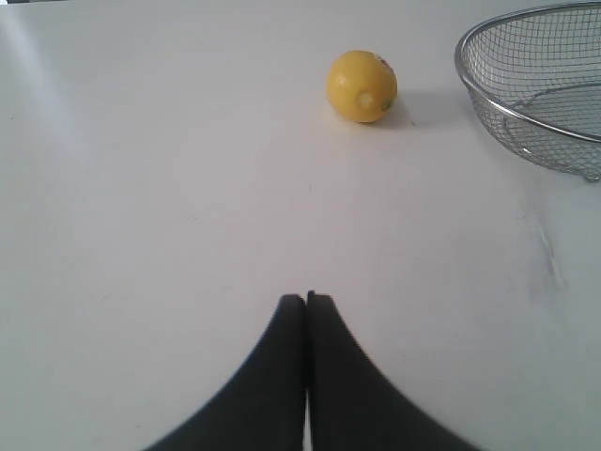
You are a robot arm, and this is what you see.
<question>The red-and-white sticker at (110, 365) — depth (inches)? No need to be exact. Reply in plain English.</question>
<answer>The camera can't see the red-and-white sticker from here.</answer>
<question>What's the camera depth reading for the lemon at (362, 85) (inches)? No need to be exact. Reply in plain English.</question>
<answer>Close to 14 inches.</answer>
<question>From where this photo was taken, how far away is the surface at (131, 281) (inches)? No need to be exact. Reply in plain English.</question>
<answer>Maybe 11 inches.</answer>
